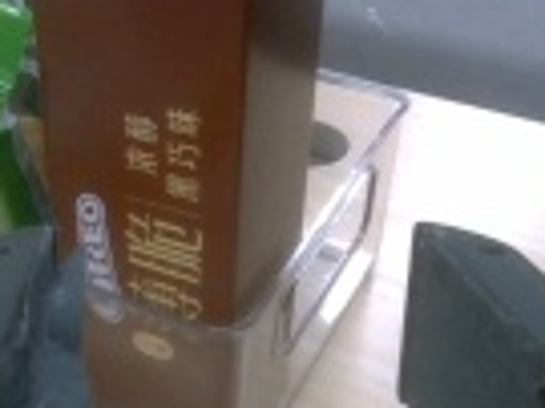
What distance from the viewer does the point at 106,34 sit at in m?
0.194

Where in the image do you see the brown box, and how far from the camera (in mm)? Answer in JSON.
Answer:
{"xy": [191, 54], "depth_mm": 189}

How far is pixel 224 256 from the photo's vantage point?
0.708 feet

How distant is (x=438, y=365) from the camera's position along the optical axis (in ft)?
0.306

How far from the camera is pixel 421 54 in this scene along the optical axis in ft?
6.770

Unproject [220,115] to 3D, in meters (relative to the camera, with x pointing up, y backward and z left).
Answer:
(0.019, -0.194, 0.012)

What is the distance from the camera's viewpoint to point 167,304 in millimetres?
232

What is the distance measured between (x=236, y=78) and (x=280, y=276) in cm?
7.6

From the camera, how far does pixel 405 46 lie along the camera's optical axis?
208.3 cm

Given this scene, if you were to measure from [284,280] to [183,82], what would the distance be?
75 mm

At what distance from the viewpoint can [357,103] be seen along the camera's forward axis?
0.354m

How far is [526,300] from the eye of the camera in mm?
81

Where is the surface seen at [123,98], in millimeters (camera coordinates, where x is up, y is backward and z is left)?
(24, -202, 35)

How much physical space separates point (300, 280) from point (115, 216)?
6.5 cm
